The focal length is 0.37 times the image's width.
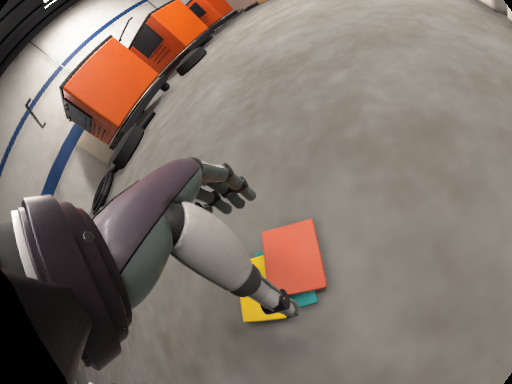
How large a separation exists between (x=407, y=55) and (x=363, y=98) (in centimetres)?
21.4

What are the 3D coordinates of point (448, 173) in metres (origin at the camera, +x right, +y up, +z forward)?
(0.265, 0.025, 0.162)

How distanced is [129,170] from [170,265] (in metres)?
1.083

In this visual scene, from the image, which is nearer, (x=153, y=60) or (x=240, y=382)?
(x=240, y=382)

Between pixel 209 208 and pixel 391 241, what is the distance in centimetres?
22.8

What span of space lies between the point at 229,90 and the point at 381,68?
0.550 metres

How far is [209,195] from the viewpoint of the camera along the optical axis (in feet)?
0.676

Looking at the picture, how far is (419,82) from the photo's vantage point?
0.228 metres

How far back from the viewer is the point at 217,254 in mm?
83

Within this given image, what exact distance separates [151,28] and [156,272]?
3269 millimetres

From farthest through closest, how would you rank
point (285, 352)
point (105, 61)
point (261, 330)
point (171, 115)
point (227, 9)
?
point (227, 9) → point (105, 61) → point (171, 115) → point (261, 330) → point (285, 352)

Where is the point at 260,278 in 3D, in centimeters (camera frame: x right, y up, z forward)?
(0.3, -5.1, 10.4)

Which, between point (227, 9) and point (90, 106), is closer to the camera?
point (90, 106)

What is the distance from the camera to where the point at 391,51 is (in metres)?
0.294

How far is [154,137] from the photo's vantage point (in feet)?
3.496

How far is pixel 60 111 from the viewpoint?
1738 millimetres

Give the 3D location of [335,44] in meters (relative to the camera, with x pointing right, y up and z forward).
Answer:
(0.250, 0.463, 0.429)

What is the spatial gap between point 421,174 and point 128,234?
1.006ft

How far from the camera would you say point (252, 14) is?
6.363ft

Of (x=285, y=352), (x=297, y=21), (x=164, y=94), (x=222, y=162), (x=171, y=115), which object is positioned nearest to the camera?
(x=285, y=352)

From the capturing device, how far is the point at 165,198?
0.077 metres

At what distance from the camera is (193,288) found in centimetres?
33.6

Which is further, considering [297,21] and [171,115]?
[171,115]
